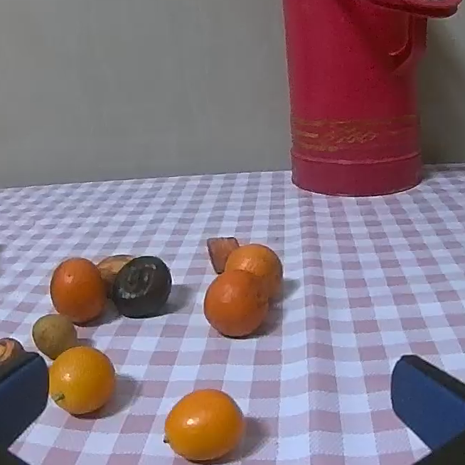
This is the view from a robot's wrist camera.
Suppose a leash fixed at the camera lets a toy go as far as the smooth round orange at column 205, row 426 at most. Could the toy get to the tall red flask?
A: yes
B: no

B

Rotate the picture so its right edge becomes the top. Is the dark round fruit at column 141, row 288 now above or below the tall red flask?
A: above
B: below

B

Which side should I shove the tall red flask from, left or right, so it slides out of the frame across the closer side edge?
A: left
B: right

A

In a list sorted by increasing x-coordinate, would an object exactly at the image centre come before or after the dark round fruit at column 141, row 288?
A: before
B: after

B

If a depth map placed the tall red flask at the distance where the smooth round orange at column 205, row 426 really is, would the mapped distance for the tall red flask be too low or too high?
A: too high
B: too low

B

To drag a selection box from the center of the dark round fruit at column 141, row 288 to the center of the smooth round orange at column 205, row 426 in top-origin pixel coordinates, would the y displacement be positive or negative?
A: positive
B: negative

A

